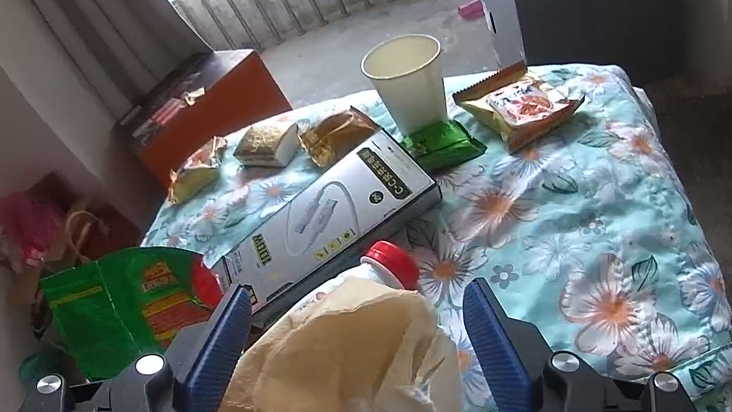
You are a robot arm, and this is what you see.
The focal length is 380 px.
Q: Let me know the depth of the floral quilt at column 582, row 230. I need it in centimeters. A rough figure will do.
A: 23 centimeters
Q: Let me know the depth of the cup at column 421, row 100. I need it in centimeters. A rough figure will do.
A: 33 centimeters
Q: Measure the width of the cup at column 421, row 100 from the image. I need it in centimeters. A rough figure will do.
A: 6 centimeters
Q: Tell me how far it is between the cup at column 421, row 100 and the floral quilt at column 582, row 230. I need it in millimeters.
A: 180 millimeters
